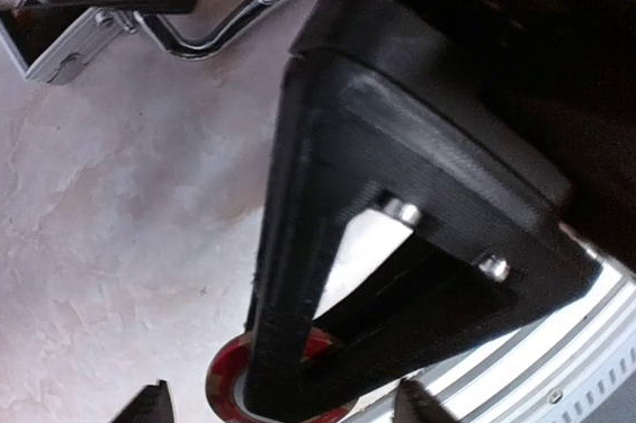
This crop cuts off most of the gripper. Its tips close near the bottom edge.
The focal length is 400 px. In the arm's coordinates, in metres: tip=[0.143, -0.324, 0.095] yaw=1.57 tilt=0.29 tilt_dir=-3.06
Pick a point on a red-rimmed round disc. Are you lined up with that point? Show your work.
Red-rimmed round disc: pixel (225, 385)
Spot straight below the gripper: (281, 403)
Error right in the picture: about -0.013 m
Error up in the picture: about 0.011 m
Picture right, in the arm's axes = (cos(yaw), sin(yaw)) = (cos(1.57), sin(1.57)) = (0.001, 1.000)
Picture up, in the arm's axes = (-sin(yaw), cos(yaw)) = (-1.000, 0.001)
Move = error right * picture right + error up * picture up = -0.013 * (0.001, 1.000) + 0.011 * (-1.000, 0.001) = (-0.011, -0.013) m
Goal = tip + move = (0.143, -0.324) + (-0.011, -0.013) = (0.132, -0.337) m
Length of the move = sqrt((-0.011)^2 + (-0.013)^2) = 0.017 m
Lined up (within 0.02 m)? 0.017 < 0.02, so yes
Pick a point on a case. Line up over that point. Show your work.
Case: pixel (62, 54)
Spot straight below the gripper: (281, 403)
Error right in the picture: about -0.089 m
Error up in the picture: about 0.106 m
Picture right, in the arm's axes = (cos(yaw), sin(yaw)) = (cos(1.57), sin(1.57)) = (0.001, 1.000)
Picture up, in the arm's axes = (-sin(yaw), cos(yaw)) = (-1.000, 0.001)
Move = error right * picture right + error up * picture up = -0.089 * (0.001, 1.000) + 0.106 * (-1.000, 0.001) = (-0.106, -0.089) m
Goal = tip + move = (0.143, -0.324) + (-0.106, -0.089) = (0.037, -0.413) m
Length of the move = sqrt((-0.106)^2 + (-0.089)^2) = 0.138 m
Lined up already (within 0.02 m)? 0.138 >= 0.02, so no
